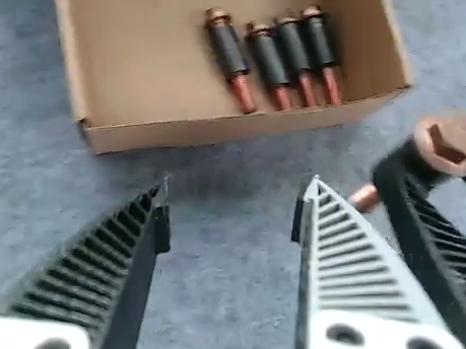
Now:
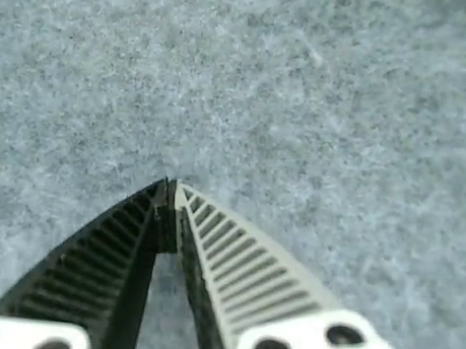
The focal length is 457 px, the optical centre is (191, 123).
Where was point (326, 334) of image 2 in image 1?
on the gripper
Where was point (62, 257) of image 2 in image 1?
on the gripper
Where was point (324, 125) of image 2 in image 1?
hidden
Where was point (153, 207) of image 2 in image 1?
on the gripper
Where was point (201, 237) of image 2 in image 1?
on the gripper
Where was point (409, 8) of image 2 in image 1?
hidden
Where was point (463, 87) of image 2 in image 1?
hidden
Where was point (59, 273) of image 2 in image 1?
on the gripper
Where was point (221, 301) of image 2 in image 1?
on the gripper
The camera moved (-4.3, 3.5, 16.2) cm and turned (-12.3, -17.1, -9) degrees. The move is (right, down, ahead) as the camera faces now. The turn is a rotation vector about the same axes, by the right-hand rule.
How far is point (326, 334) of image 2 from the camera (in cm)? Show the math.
In image 1: it moves with the camera, so can't triangulate
Estimated depth ≈ 7.4 cm
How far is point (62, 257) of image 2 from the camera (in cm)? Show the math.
In image 1: it moves with the camera, so can't triangulate
Estimated depth ≈ 9.4 cm
